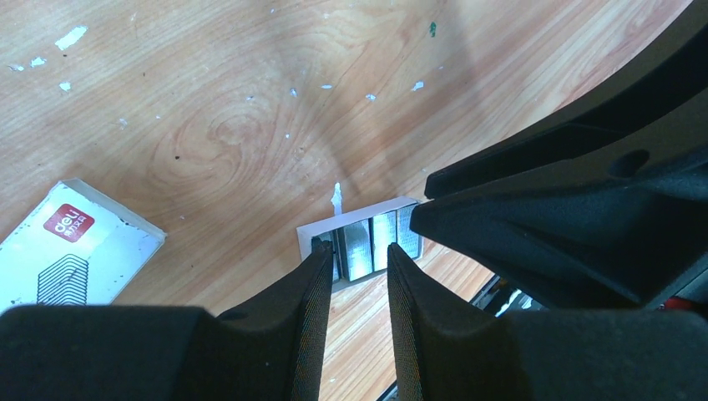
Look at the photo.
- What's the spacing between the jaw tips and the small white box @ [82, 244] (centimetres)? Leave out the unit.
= 9.2
